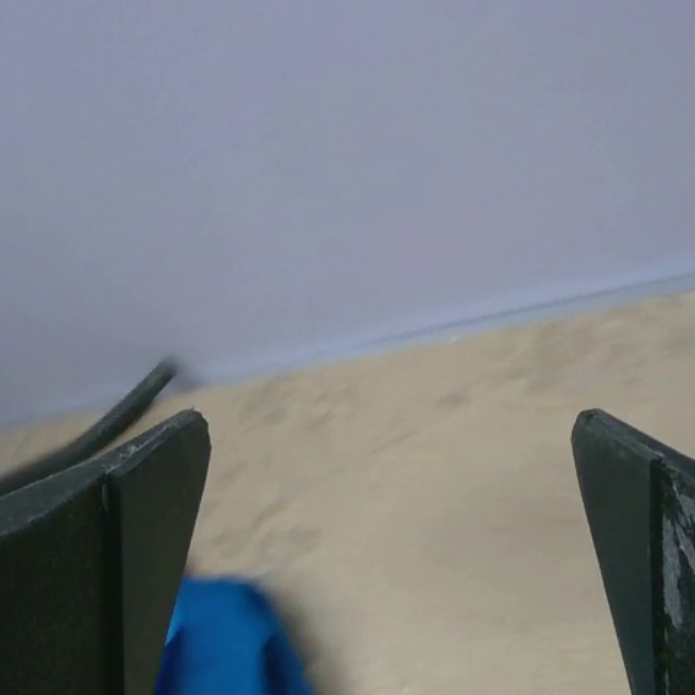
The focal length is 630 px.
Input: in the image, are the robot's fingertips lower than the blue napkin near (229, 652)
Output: no
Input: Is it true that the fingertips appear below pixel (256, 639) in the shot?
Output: no
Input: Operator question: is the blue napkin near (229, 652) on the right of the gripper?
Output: no
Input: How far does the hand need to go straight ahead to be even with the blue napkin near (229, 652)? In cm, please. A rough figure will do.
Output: ~2 centimetres
